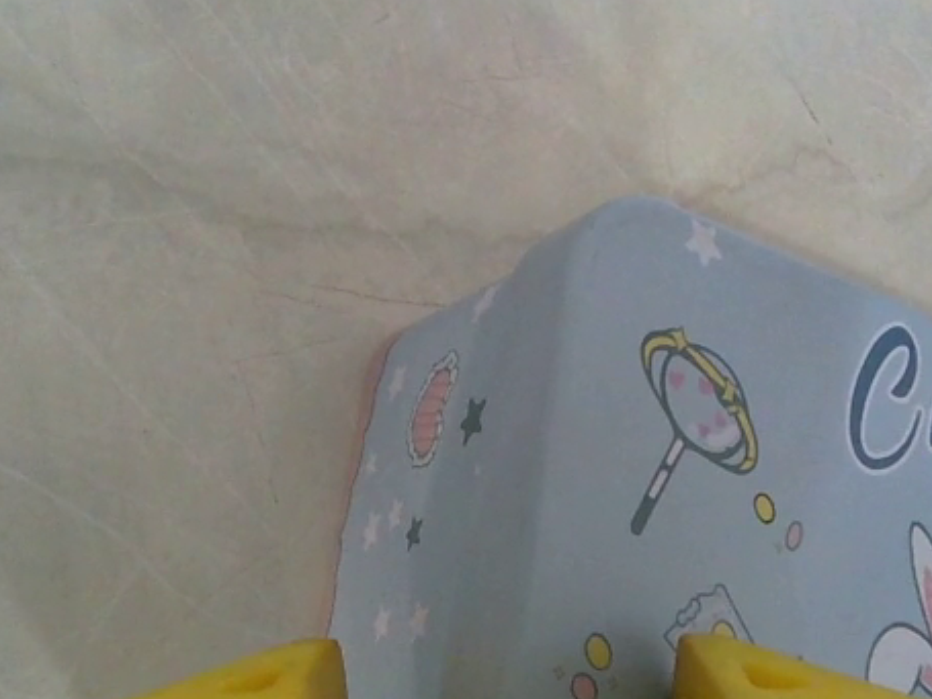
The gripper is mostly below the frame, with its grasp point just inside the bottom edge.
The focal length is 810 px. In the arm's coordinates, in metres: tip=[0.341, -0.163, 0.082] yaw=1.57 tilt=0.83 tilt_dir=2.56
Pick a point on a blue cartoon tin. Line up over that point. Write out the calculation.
Blue cartoon tin: pixel (820, 564)
Going straight down, the gripper lands at: (507, 684)
Offset right in the picture ≈ 0.046 m
Offset up in the picture ≈ 0.013 m
Picture right, in the arm's axes = (cos(yaw), sin(yaw)) = (cos(1.57), sin(1.57)) = (0.001, 1.000)
Picture up, in the arm's axes = (-sin(yaw), cos(yaw)) = (-1.000, 0.001)
Move = offset right × picture right + offset up × picture up = 0.046 × (0.001, 1.000) + 0.013 × (-1.000, 0.001) = (-0.013, 0.046) m
New position = tip + move = (0.341, -0.163) + (-0.013, 0.046) = (0.328, -0.117) m
Length of the move = √((-0.013)² + 0.046²) = 0.048 m
Lined up before the move (within 0.02 m)? 0.048 ≥ 0.02, so no
